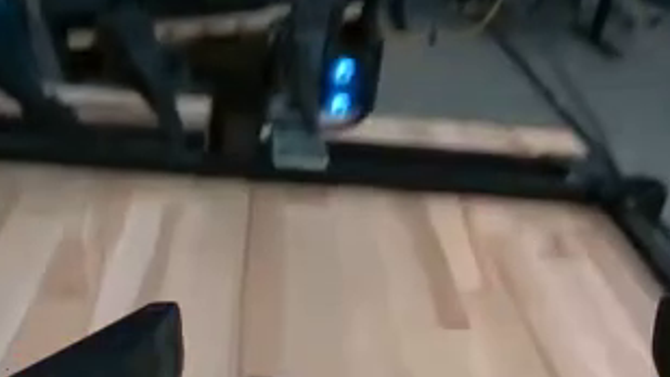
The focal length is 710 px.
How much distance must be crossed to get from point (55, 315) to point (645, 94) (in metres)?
3.975

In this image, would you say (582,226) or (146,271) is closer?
(146,271)

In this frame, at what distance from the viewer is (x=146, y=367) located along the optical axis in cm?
9.4

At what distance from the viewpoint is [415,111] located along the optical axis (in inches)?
122.55

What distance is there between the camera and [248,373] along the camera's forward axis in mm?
444

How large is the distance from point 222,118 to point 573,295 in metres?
0.341

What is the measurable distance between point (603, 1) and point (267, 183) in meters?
4.484

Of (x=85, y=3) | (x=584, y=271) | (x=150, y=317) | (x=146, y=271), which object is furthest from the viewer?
(x=584, y=271)

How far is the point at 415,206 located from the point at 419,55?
3316 millimetres

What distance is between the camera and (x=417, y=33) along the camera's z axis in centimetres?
423.4

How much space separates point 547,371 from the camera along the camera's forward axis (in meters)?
0.476

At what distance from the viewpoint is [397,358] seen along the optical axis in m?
0.471

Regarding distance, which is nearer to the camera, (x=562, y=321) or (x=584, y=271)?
(x=562, y=321)

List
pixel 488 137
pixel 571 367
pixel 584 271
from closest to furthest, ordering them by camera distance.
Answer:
pixel 571 367
pixel 584 271
pixel 488 137

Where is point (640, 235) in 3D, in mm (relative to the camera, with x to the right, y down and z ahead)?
(281, 43, 636)

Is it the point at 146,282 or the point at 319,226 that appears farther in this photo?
the point at 319,226

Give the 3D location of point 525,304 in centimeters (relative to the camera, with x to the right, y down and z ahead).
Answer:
(14.9, 9.1, 54.4)

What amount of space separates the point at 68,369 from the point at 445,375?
0.405m

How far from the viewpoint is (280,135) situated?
69.9cm

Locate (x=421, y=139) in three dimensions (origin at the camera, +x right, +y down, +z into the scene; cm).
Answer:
(9.6, -5.3, 78.3)

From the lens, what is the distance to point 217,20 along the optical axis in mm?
409

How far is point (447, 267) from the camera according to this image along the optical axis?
0.576m

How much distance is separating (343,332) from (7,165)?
0.353 m
